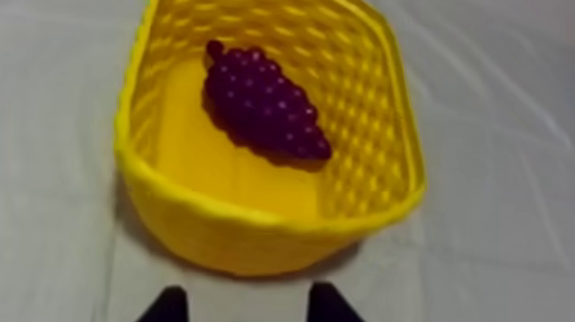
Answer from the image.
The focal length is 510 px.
Q: From this vantage point, how far off is pixel (400, 278)?
A) 230 millimeters B) 575 millimeters C) 146 millimeters D) 364 millimeters
A: D)
Q: Roughly how much farther back than the yellow basket @ (246, 230) is pixel (324, 96)?
A) 93 millimeters B) 168 millimeters
A: B)
Q: Need depth of pixel (510, 84) from the camera.
A) 341 millimeters B) 212 millimeters C) 548 millimeters D) 132 millimeters
A: C)
Q: Of pixel (478, 175) and pixel (30, 150), which one is farther from the camera?
A) pixel (30, 150) B) pixel (478, 175)
A: B)
Q: Find which of pixel (539, 179) and pixel (324, 17) lies farther from the camera.
A) pixel (539, 179) B) pixel (324, 17)
A: A)
Q: Roughly how far is the yellow basket @ (246, 230) from pixel (478, 175) in the actual scene?
A) 124 millimeters B) 81 millimeters C) 190 millimeters D) 291 millimeters
A: D)
